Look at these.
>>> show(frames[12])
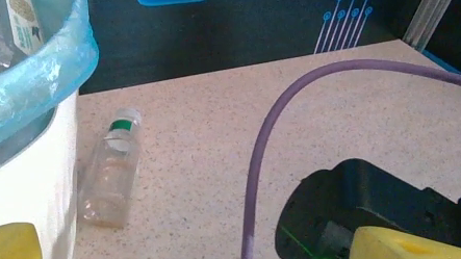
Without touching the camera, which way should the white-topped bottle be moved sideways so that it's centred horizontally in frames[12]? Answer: Right.
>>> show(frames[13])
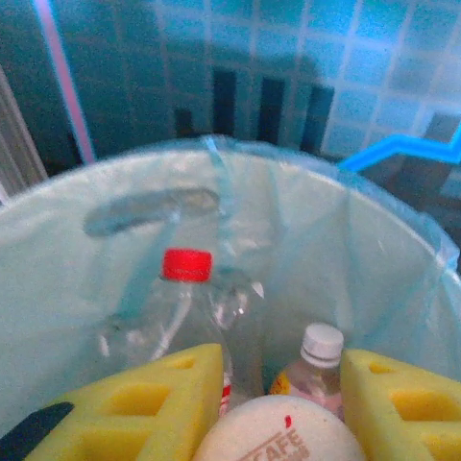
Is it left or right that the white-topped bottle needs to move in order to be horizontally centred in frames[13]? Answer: Left.
